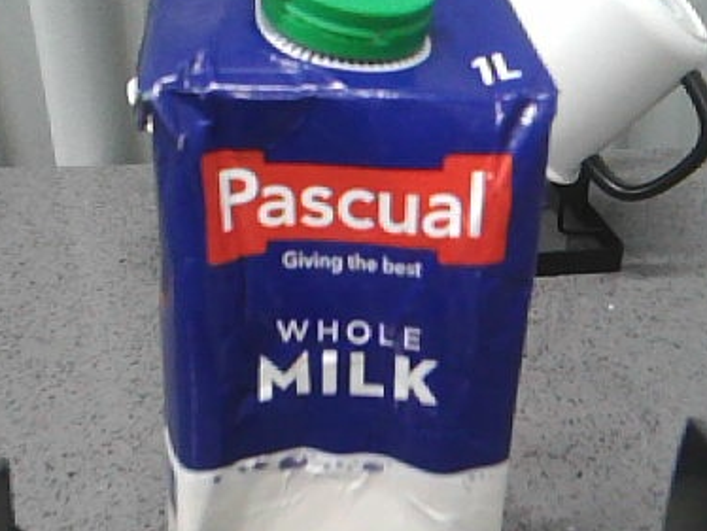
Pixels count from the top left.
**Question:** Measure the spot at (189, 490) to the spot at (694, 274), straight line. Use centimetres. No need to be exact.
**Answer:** ~37cm

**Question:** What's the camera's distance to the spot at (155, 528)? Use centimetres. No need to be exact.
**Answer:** ~33cm

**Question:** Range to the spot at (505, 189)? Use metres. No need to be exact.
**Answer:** ~0.17m

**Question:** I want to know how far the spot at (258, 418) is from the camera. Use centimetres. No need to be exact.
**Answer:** ~18cm

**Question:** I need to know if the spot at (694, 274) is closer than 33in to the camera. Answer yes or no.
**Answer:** yes

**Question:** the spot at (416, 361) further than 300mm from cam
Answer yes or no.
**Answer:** no

